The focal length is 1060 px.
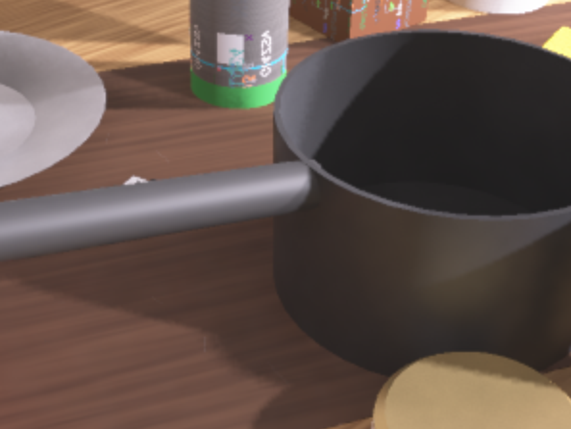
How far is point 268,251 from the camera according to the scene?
1.841 feet

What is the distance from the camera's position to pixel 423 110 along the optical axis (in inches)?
23.12

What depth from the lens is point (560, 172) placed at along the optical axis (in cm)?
56.7

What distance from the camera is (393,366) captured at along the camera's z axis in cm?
48.2

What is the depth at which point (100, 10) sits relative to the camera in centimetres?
79.3

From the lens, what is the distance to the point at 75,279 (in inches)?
21.09

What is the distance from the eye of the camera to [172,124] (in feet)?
2.17

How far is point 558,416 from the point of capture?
1.388ft

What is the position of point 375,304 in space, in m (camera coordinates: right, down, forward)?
(0.039, 0.040, 0.465)

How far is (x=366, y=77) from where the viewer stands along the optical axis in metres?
0.57
